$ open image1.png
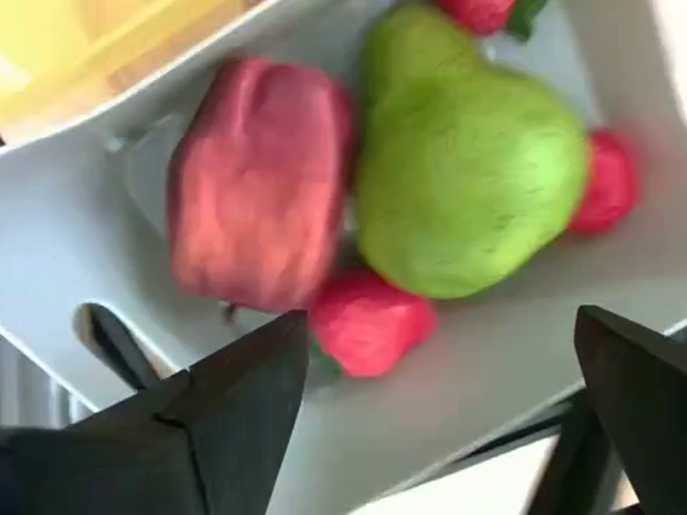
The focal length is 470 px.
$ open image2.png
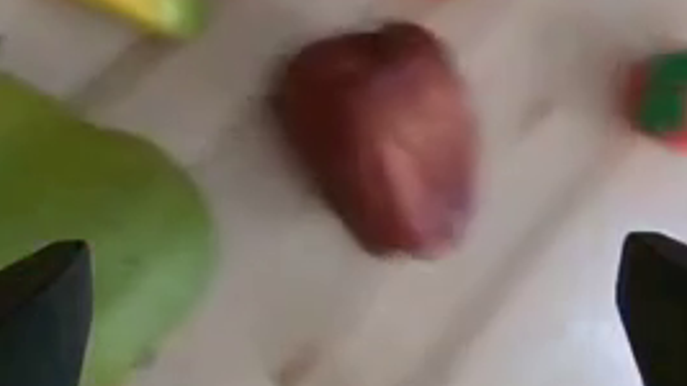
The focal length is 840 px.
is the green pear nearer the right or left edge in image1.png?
right
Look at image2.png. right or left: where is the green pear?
left
